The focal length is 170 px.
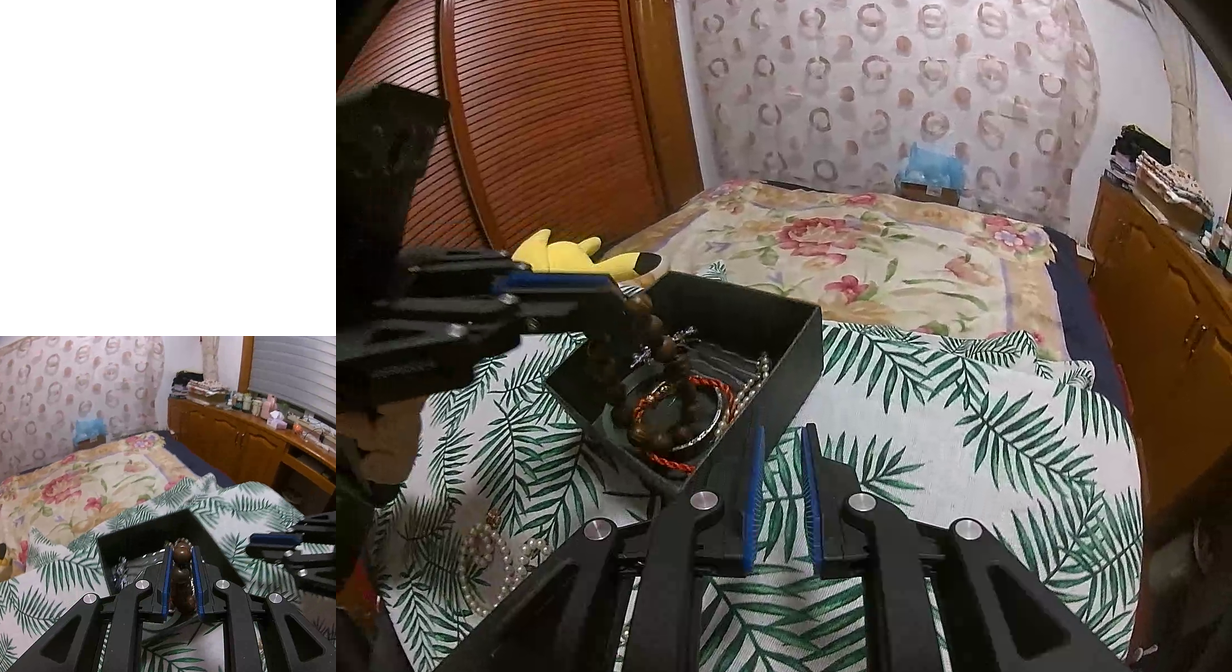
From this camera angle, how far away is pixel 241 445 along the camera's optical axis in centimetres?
124.3

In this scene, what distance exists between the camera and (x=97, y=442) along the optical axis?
5.046 ft

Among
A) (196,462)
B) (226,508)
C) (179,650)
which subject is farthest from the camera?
(196,462)

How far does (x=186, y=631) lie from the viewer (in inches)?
6.27

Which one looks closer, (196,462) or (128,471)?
(128,471)

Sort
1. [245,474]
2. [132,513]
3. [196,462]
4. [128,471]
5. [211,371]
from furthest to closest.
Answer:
[211,371]
[245,474]
[196,462]
[128,471]
[132,513]

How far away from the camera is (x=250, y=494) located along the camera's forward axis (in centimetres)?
34.4

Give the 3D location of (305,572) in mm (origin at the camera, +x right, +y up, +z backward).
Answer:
(113, -56, -100)

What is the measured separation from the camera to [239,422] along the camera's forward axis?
3.855 ft

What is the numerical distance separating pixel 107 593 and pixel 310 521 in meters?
0.267

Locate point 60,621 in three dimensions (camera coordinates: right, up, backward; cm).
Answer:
(-4.4, -4.6, -4.6)

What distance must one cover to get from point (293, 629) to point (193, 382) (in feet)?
6.109

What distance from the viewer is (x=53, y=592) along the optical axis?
0.182 meters

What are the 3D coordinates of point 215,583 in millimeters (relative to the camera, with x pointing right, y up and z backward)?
(22, -38, -74)

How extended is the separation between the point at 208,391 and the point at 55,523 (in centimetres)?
154.5

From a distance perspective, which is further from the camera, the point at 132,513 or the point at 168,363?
the point at 168,363

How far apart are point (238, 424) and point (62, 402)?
170.5 cm

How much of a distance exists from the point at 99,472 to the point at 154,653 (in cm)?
95.1

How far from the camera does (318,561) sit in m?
0.099

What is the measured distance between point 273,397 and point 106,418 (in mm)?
1669

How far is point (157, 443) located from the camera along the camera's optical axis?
1.220 meters

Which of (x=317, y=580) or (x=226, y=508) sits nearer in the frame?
(x=317, y=580)

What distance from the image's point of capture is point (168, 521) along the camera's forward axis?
22.4cm
